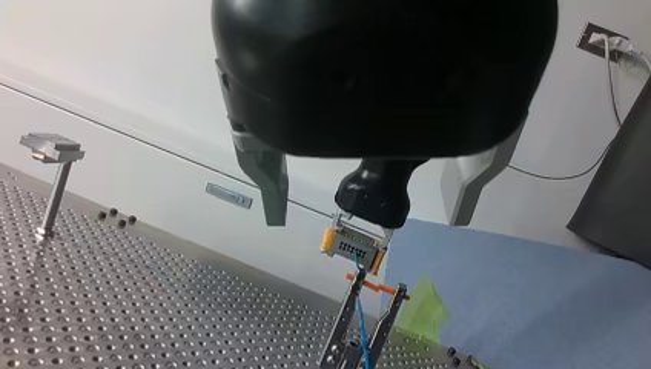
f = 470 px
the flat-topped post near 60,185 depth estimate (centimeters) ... 52.8
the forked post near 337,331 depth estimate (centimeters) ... 27.0
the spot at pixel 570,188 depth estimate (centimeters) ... 123.2
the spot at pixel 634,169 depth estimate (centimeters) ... 114.2
